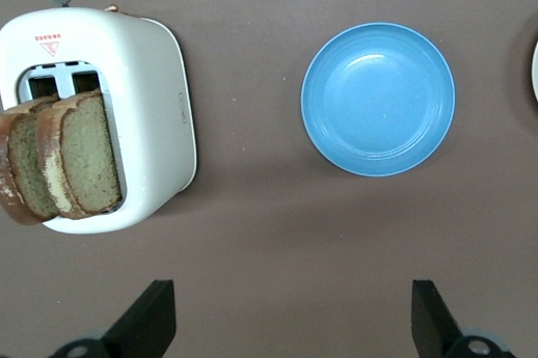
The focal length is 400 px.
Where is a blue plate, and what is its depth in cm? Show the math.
Pixel: (377, 98)
Opposite edges: (301, 99), (454, 99)
Size in the image = 454 − 301 = 153 px
True size ≈ 19.8 cm
Distance = focal length × true size / size in the image = 400 × 19.8 / 153 = 51.8 cm
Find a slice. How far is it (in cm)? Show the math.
Pixel: (16, 175)
Opposite edges: (20, 105), (21, 223)
Size in the image = √((21 − 20)² + (223 − 105)²) = 118 px
True size ≈ 10.1 cm
Distance = focal length × true size / size in the image = 400 × 10.1 / 118 = 34.2 cm
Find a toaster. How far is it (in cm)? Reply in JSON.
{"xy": [65, 51], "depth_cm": 37.0}
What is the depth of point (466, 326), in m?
0.600
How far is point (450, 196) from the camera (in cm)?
56.5
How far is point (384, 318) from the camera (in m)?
0.598
